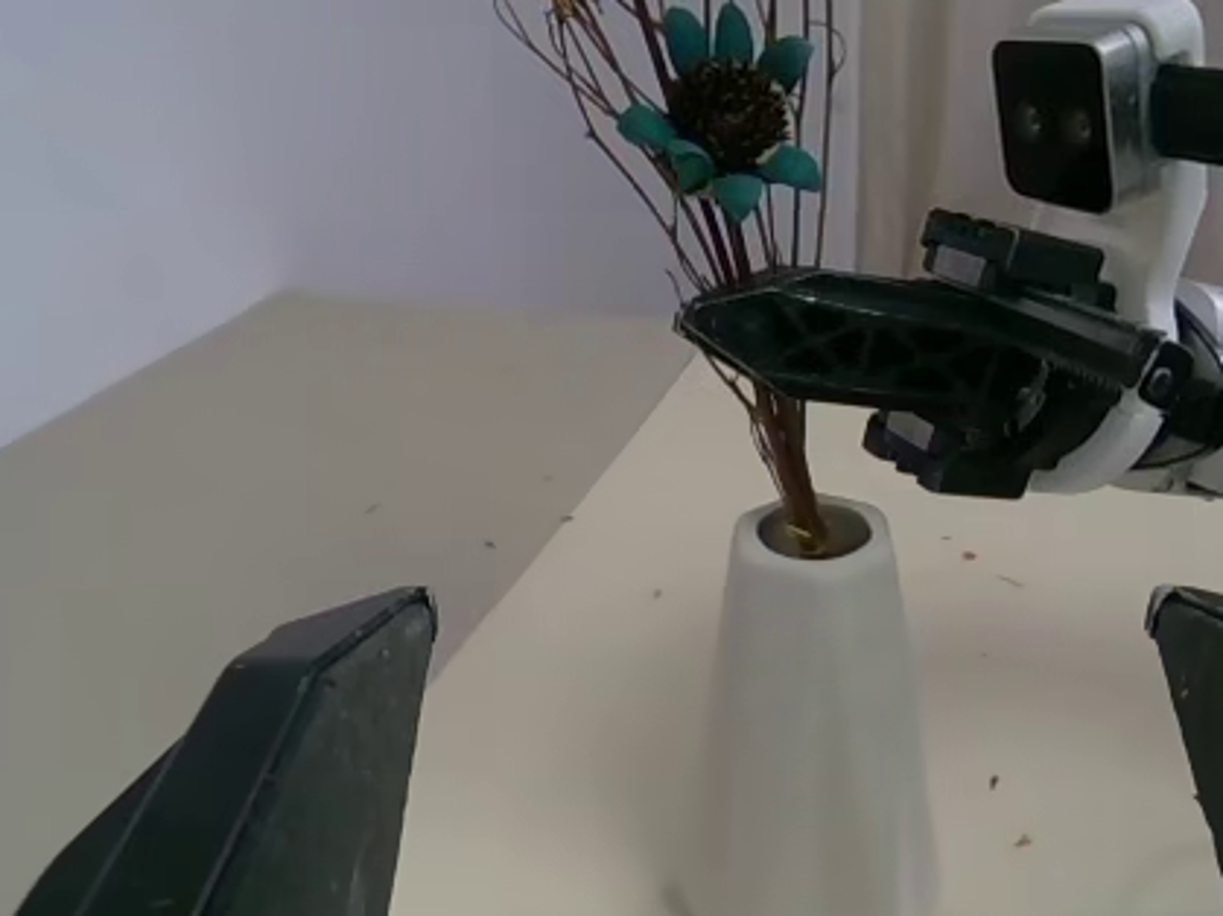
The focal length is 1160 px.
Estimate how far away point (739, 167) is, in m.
0.221
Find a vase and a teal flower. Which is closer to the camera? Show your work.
Vase: at (812, 859), depth ≈ 31.1 cm
Teal flower: at (722, 135), depth ≈ 21.7 cm
Depths: 21.7 < 31.1
Closer to the camera: teal flower
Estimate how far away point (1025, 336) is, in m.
0.253
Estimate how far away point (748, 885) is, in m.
0.320
